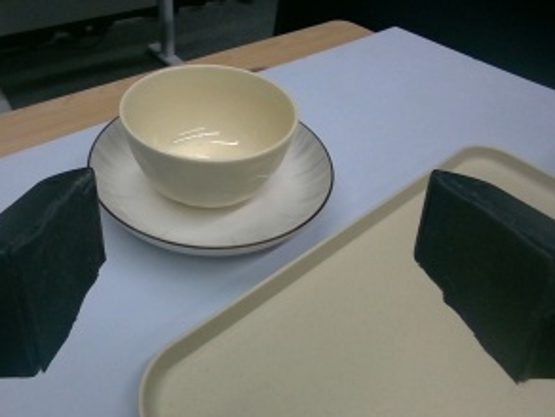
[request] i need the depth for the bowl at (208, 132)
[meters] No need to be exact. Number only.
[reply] 0.34
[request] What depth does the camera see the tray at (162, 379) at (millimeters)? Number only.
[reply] 211
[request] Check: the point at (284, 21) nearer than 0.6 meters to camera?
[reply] No
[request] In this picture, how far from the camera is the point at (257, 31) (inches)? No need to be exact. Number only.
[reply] 84
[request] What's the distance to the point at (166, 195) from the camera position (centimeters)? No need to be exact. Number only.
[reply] 28
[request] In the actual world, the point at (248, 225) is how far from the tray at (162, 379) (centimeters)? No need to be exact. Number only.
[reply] 12
